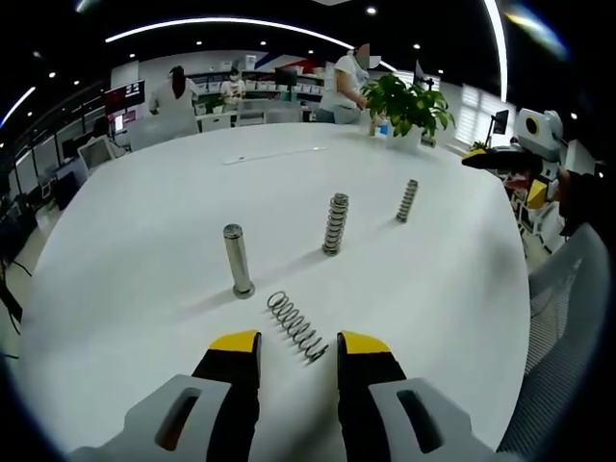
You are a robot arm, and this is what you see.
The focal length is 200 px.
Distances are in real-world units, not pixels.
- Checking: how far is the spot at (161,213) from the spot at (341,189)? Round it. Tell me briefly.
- About 27cm.
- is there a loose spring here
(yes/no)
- Yes
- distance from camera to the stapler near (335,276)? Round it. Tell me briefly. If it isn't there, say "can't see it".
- can't see it
